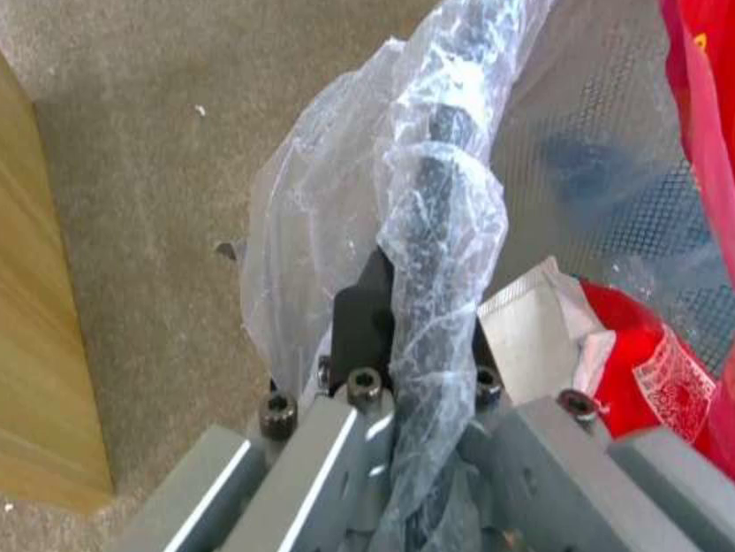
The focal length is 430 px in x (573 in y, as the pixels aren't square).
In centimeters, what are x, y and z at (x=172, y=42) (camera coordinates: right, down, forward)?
(-24.5, -22.1, 53.8)

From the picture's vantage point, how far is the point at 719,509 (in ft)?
0.222

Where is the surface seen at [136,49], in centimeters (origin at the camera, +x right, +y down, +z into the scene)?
(-28.7, -21.1, 52.8)

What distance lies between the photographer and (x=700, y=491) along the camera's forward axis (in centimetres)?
7.0

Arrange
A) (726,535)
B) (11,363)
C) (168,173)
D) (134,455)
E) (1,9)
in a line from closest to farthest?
(726,535) < (11,363) < (134,455) < (168,173) < (1,9)

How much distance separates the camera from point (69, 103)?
19.38 inches

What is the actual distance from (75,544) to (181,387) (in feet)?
0.402

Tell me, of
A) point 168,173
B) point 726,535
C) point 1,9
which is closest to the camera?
point 726,535

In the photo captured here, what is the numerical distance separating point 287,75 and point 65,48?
0.895 ft

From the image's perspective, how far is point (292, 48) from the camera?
552 mm

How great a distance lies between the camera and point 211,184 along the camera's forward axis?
0.473 m

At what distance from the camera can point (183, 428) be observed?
0.383 meters

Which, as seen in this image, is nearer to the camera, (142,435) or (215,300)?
(142,435)

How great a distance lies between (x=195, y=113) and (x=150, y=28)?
125 mm

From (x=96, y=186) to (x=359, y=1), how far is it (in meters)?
0.377

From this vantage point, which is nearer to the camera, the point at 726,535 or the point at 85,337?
the point at 726,535

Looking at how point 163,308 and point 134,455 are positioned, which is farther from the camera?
point 163,308

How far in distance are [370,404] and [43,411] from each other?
0.996 ft

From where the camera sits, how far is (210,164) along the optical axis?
0.482 m

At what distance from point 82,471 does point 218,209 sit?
8.93 inches

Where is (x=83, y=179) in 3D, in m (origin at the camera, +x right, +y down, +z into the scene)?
(-0.310, -0.079, 0.462)

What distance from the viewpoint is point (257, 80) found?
52.9 centimetres

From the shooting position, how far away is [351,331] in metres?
0.111
